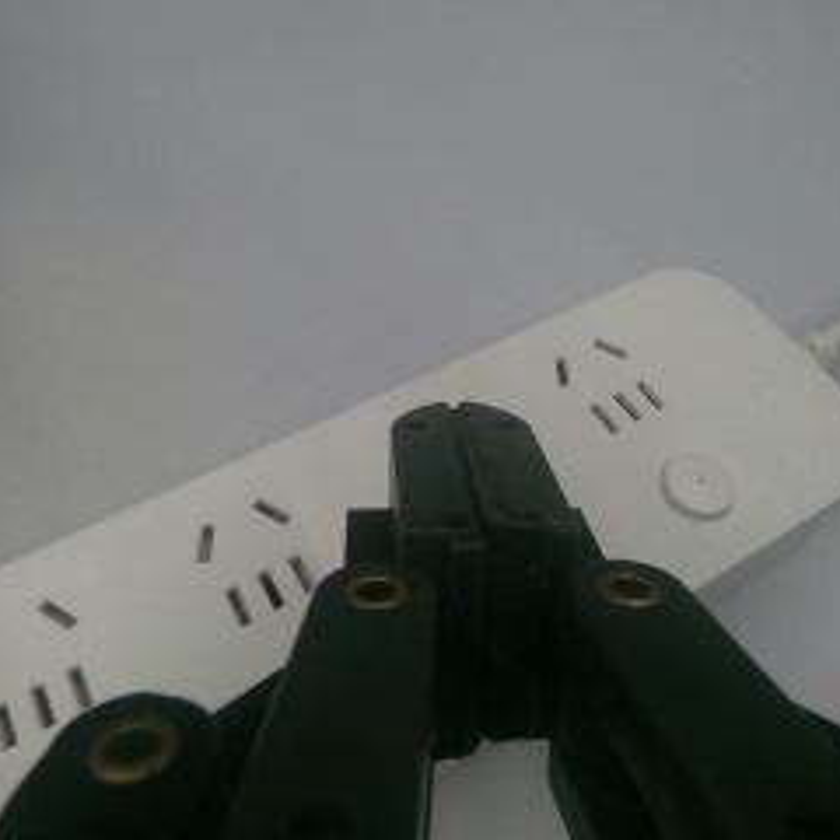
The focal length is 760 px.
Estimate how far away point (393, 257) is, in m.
0.230
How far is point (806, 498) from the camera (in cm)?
15.2
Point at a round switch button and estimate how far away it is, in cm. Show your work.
Location: (691, 481)
Edges: (663, 486), (733, 486)
Apparent size = 733 - 663 = 70 px
Real size: about 1.4 cm
Distance from the camera = focal length * real size / apparent size = 760 * 1.4 / 70 = 15.2 cm
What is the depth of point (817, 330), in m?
0.219
